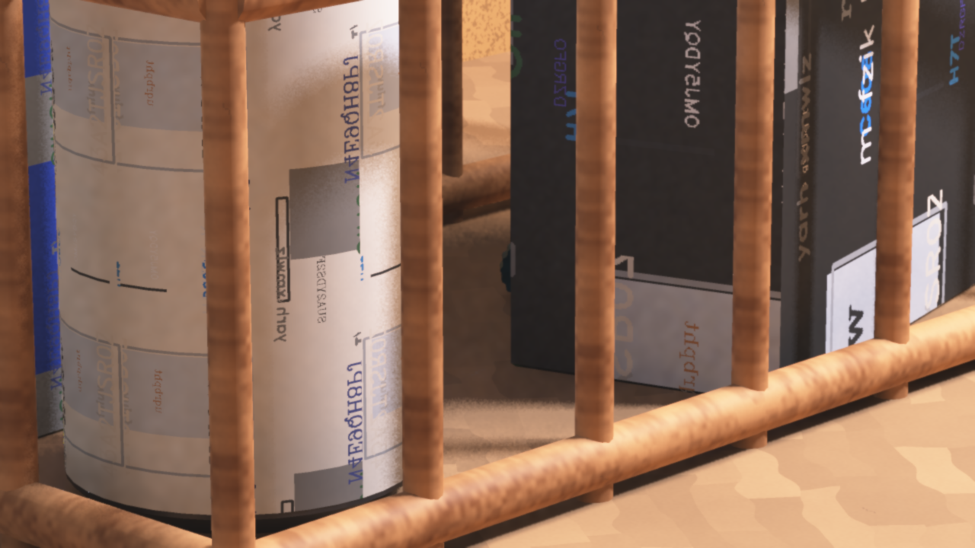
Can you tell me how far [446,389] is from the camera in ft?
2.417

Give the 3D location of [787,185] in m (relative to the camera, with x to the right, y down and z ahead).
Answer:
(0.060, -0.018, 0.714)

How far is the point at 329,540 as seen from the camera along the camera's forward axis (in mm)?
612

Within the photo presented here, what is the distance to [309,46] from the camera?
62.5 centimetres

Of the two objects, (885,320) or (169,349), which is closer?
(169,349)

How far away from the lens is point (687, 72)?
0.717m

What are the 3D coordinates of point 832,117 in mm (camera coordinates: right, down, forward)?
(70, -32, 730)

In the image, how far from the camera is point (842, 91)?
2.404ft

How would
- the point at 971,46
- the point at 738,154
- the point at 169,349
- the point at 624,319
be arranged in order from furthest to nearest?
the point at 971,46
the point at 624,319
the point at 738,154
the point at 169,349

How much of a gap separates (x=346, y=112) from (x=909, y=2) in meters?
0.134

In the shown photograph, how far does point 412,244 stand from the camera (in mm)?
619

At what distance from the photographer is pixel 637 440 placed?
668mm

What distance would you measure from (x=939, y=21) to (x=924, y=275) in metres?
0.056

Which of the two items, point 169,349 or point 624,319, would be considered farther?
point 624,319

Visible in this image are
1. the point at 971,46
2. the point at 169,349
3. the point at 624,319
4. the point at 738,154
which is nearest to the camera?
the point at 169,349

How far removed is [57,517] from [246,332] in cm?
6.0

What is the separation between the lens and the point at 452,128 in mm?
866

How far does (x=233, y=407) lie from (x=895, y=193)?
0.180m

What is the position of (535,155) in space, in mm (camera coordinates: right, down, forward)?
(10, -24, 738)

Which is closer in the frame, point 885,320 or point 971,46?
point 885,320

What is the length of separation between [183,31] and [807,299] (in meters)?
0.167

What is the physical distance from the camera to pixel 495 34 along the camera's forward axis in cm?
107.4

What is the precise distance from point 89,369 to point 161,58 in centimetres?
6.2
